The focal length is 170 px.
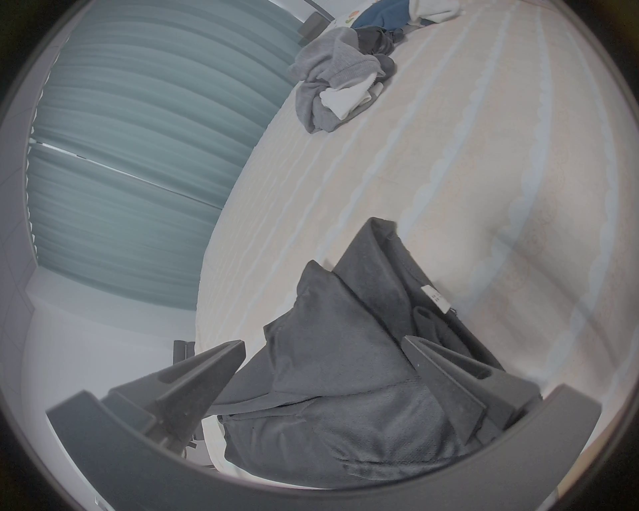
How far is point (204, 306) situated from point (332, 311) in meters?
0.872

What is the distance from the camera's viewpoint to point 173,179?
1.077 meters

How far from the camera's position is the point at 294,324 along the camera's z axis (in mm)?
200

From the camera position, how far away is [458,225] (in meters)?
0.110

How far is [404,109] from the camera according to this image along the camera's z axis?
171 mm

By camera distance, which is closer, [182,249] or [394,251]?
[394,251]

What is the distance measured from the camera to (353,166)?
0.707ft

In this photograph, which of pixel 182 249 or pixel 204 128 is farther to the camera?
pixel 182 249

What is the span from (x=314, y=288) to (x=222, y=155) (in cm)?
148.0

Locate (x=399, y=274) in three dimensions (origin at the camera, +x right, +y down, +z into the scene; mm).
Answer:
(66, 16, 133)

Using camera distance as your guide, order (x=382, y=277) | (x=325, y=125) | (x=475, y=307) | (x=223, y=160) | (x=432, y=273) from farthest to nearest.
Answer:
(x=223, y=160), (x=325, y=125), (x=382, y=277), (x=432, y=273), (x=475, y=307)

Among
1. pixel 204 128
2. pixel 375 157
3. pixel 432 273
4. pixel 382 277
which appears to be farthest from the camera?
pixel 204 128

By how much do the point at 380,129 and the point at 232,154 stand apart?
4.619ft

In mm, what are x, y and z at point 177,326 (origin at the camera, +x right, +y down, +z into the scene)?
(-1821, 917, 1739)

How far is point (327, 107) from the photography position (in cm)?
26.3

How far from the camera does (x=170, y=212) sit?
1.212 metres

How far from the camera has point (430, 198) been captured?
0.132m

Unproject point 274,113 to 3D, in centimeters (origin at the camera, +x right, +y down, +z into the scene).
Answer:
(-35.2, -111.6, 109.4)

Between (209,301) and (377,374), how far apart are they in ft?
2.588

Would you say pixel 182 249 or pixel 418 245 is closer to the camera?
pixel 418 245

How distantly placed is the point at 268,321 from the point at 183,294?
88.60 inches

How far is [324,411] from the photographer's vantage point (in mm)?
134

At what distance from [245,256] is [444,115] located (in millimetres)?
477
